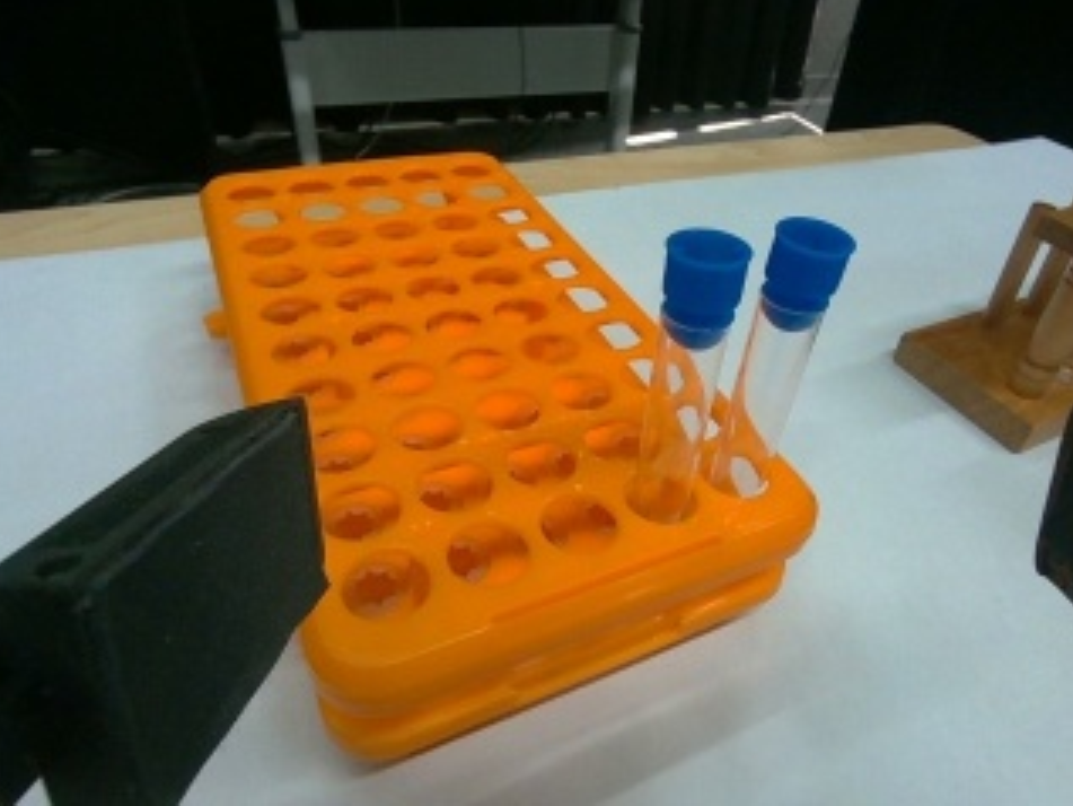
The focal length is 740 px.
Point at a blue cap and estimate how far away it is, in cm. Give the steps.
Location: (705, 255)
Endpoints: (699, 348), (710, 233)
Apparent size = √((710 − 699)² + (348 − 233)²) = 116 px
Physical size ≈ 2.2 cm
Distance = focal length × physical size ÷ apparent size = 740 × 2.2 ÷ 116 = 14.0 cm
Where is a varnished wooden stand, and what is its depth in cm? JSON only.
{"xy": [990, 357], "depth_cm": 31.0}
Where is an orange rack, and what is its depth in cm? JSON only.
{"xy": [421, 309], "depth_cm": 23.6}
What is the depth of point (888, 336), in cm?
34.1
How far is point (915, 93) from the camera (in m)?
1.341
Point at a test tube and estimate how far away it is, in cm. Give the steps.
Location: (810, 252)
Endpoints: (747, 346), (804, 367)
Apparent size = √((804 − 747)² + (367 − 346)²) = 61 px
Physical size ≈ 1.3 cm
Distance = focal length × physical size ÷ apparent size = 740 × 1.3 ÷ 61 = 15.8 cm
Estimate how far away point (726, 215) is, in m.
0.431
